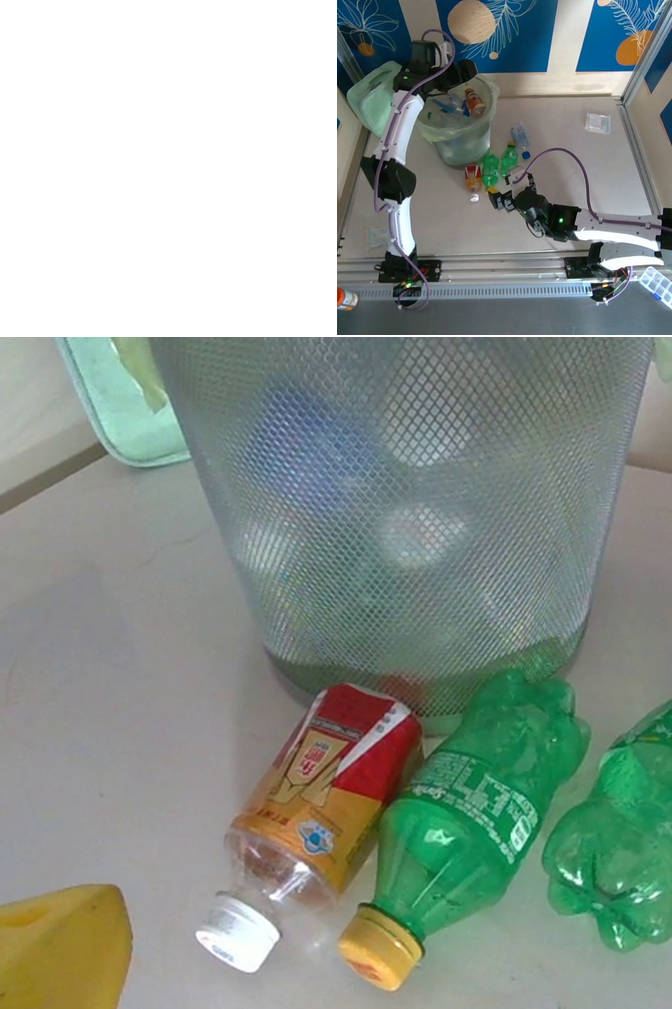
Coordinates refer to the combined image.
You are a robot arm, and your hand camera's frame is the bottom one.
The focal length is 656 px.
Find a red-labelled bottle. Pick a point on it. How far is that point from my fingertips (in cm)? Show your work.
Where the fingertips would meet: at (417, 921), depth ≈ 9.4 cm
Red-labelled bottle: at (320, 797), depth ≈ 27.6 cm
Ahead = object depth - fingertip depth = 27.6 - 9.4 = 18.2 cm
Right of the fingertips ≈ -3.8 cm
Down from the fingertips ≈ 1.2 cm
Straight-line distance = sqrt(ahead^2 + right^2 + down^2) = sqrt(18.2^2 + (-3.8)^2 + 1.2^2) = 18.6 cm
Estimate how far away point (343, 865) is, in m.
0.274
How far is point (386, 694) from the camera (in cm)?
34.4
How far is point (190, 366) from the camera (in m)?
0.246
